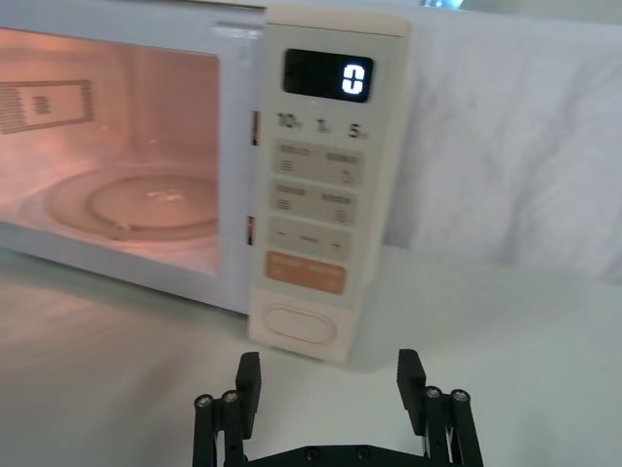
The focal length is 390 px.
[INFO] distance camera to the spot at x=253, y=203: 27.1cm
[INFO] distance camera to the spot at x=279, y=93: 23.1cm
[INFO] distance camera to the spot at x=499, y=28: 48.6cm
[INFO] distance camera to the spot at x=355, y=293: 26.9cm
